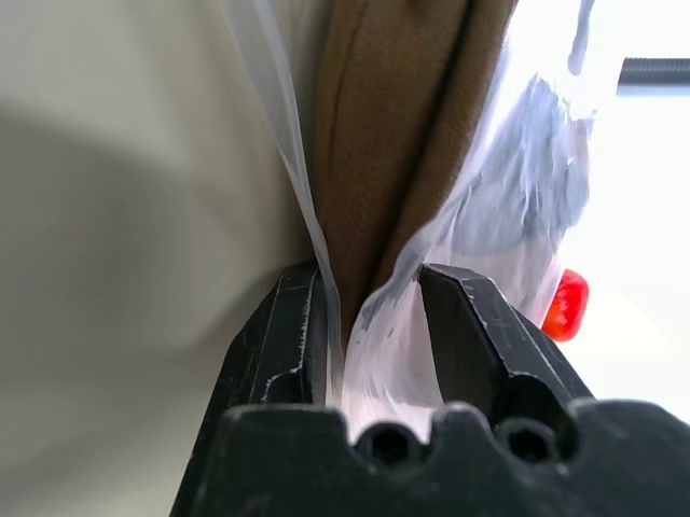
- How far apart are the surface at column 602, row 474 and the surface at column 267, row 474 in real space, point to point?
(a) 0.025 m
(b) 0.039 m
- b
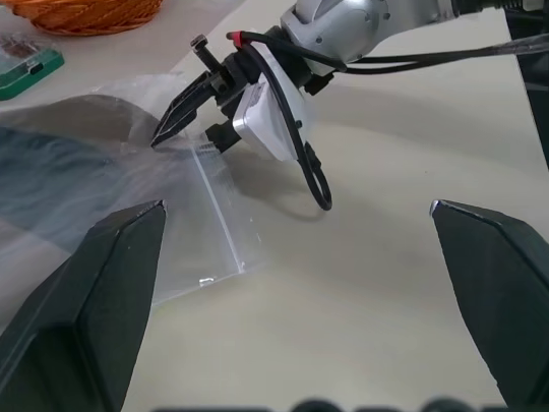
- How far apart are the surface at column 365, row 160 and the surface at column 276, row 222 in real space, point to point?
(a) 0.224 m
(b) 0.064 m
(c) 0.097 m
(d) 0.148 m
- c
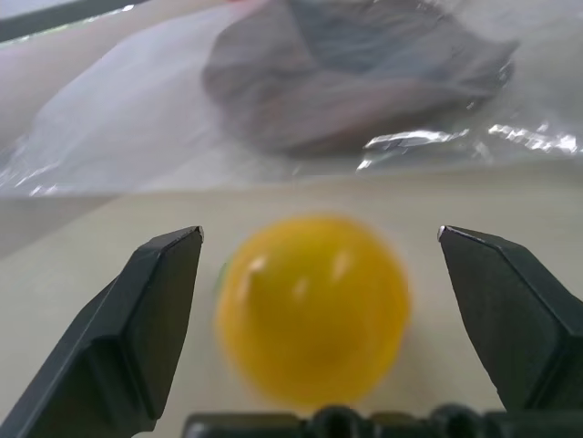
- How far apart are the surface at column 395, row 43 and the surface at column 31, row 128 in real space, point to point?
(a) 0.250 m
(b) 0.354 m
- a
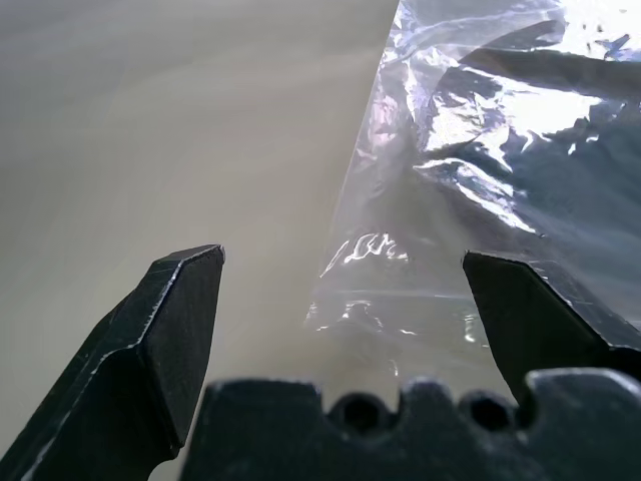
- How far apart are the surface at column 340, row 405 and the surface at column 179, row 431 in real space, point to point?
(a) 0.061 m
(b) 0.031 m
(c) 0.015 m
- b
